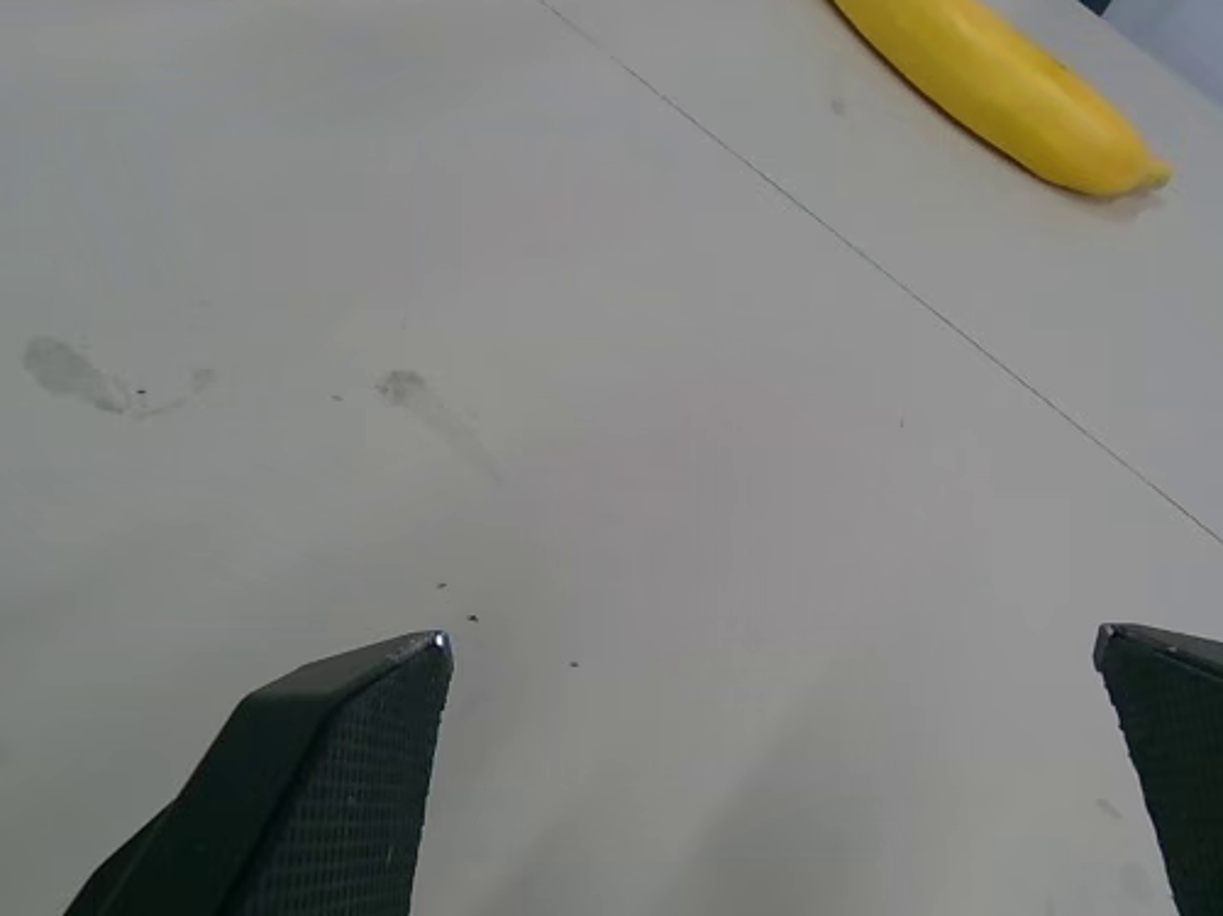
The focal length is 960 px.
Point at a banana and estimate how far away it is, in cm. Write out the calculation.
Position in the image: (984, 81)
Opposite edges: (958, 121), (1023, 36)
Apparent size = √((1023 - 958)² + (121 - 36)²) = 107 px
Actual size ≈ 3.7 cm
Depth = focal length × actual size / apparent size = 960 × 3.7 / 107 = 33.2 cm
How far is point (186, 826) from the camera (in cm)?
6.3
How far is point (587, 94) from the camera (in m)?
0.27
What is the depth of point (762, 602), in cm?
18.2
